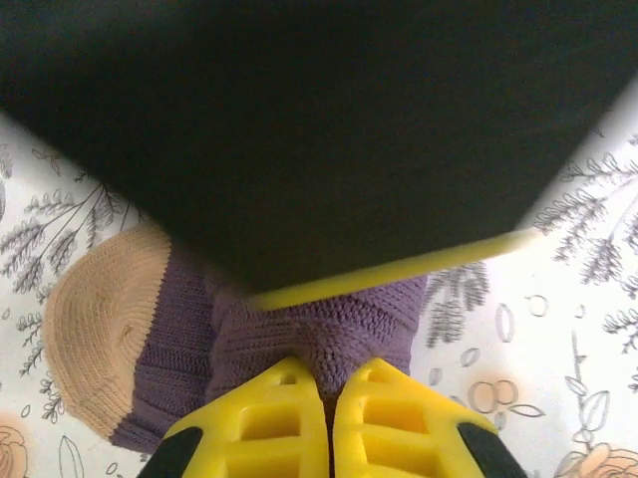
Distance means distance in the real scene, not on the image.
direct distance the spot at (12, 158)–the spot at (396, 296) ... 0.173 meters
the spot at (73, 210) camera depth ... 0.154 meters
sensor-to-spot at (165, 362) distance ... 0.121 meters
